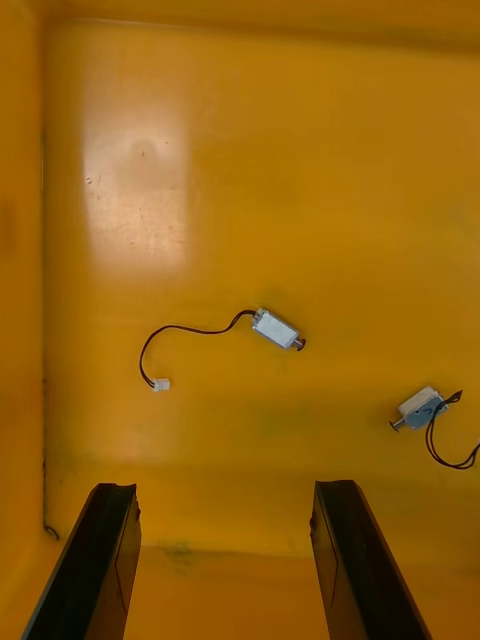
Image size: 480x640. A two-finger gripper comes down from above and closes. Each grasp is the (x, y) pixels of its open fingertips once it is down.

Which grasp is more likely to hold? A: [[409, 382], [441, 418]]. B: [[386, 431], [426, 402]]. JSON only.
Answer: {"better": "A", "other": "finger_hits_object"}

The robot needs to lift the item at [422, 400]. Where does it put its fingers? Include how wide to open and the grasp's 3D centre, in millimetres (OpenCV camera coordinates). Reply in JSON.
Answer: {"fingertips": [[395, 387], [433, 431]], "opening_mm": 34, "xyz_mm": [96, 52, 204]}

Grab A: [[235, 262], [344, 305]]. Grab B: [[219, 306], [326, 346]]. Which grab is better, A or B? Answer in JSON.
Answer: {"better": "B", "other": "misses"}

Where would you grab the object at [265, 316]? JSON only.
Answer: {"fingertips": [[252, 352], [293, 298]]}

